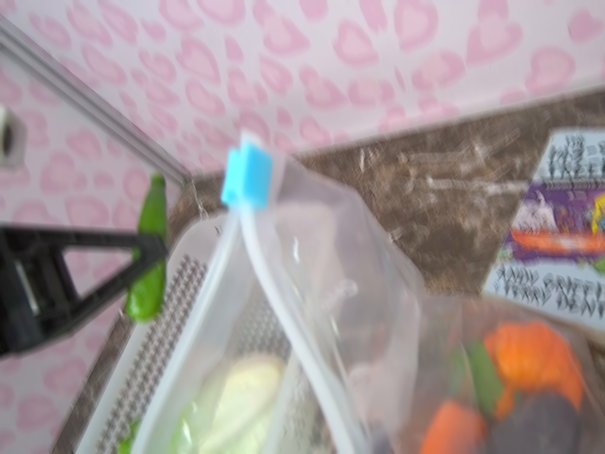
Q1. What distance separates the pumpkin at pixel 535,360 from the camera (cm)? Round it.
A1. Approx. 20 cm

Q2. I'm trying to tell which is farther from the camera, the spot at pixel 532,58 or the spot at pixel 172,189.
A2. The spot at pixel 172,189

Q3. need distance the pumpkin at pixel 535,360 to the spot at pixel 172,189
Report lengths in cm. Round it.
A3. Approx. 83 cm

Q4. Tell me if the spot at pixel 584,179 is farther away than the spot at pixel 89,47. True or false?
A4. False

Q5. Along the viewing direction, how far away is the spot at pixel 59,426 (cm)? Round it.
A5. Approx. 70 cm

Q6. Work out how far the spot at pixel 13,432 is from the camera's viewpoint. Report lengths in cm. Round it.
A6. Approx. 66 cm

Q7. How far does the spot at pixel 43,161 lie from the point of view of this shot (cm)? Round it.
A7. Approx. 73 cm

